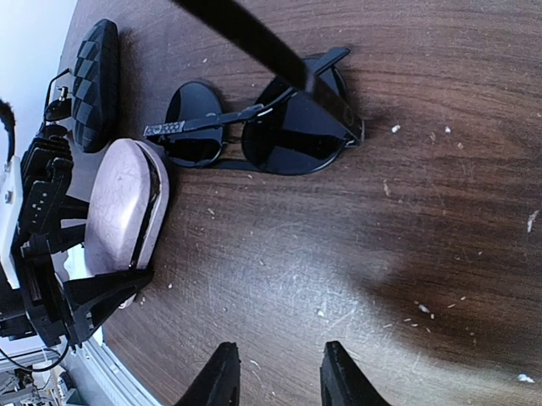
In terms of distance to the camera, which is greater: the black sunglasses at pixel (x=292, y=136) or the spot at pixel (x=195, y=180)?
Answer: the spot at pixel (x=195, y=180)
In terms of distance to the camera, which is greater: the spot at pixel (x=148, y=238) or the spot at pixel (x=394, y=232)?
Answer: the spot at pixel (x=148, y=238)
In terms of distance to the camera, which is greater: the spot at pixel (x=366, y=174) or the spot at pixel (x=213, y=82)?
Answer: the spot at pixel (x=213, y=82)
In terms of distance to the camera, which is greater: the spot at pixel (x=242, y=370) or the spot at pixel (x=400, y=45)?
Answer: the spot at pixel (x=242, y=370)
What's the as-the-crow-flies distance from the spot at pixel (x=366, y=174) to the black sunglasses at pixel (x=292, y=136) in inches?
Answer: 1.5 inches
